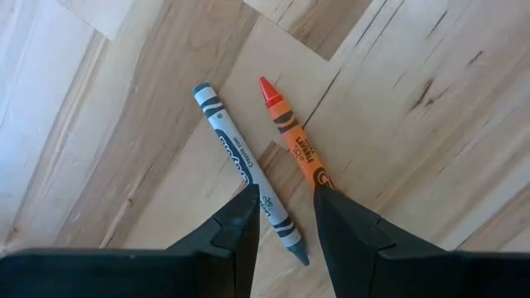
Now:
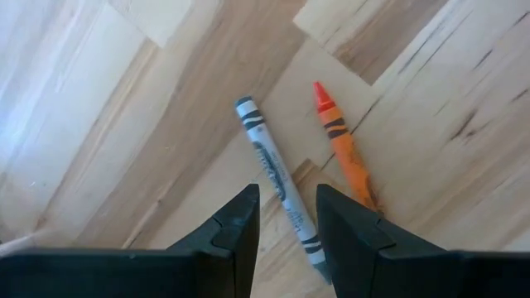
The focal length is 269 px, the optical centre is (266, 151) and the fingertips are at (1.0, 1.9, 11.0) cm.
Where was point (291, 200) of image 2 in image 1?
[259, 185]
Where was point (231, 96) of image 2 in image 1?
[189, 83]
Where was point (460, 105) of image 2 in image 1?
[419, 73]
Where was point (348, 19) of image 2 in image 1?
out of view
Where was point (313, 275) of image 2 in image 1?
[288, 257]
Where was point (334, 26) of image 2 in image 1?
[286, 0]
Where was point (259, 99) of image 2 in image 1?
[218, 84]
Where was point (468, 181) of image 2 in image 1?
[430, 150]
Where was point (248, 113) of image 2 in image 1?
[207, 100]
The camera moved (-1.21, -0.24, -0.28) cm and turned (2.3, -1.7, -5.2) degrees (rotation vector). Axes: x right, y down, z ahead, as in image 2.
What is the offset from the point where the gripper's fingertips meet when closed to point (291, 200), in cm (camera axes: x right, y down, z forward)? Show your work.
Match in image 1: (259, 185)
Lens distortion: small
With the camera's turn undone = (259, 185) rotated by (-2.3, 1.7, 5.2) degrees = (263, 196)
Shift in x = 263 - 291 = -28 px
Pixels from centre = 263 - 266 = -3 px
Depth = (focal length * move right - pixels from centre * move ahead) / shift = (269 * (-1.21) - (-3) * (-0.28)) / (-28) = (-325.49 - 0.84) / (-28) = -326.33 / (-28) = 11.7 cm
Right of the camera = (x - centre x) * depth / focal length = (291 - 266) * 11.7 / 269 = 1.1 cm
Down from the camera = (y - centre y) * depth / focal length = (200 - 151) * 11.7 / 269 = 2.1 cm
Offset = (right, down, depth) - fingertips = (1.1, 2.1, 11.7) - (1.0, 1.9, 11.0) = (0.1, 0.2, 0.7) cm
Would closing now pinch that exact spot? maybe
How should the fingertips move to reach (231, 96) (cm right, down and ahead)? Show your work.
Match in image 1: (189, 83)
Lens distortion: small
With the camera's turn undone = (189, 83) rotated by (-2.3, 1.7, 5.2) degrees = (204, 89)
Shift in x = 204 - 231 = -27 px
Pixels from centre = 204 - 266 = -62 px
Depth = (focal length * move right - pixels from centre * move ahead) / shift = (269 * (-1.21) - (-62) * (-0.28)) / (-27) = (-325.49 - 17.36) / (-27) = -342.85 / (-27) = 12.7 cm
Right of the camera = (x - centre x) * depth / focal length = (231 - 266) * 12.7 / 269 = -1.7 cm
Down from the camera = (y - centre y) * depth / focal length = (96 - 151) * 12.7 / 269 = -2.6 cm
Offset = (right, down, depth) - fingertips = (-1.7, -2.6, 12.7) - (1.0, 1.9, 11.0) = (-2.7, -4.5, 1.7) cm
Would closing now pinch that exact spot? no
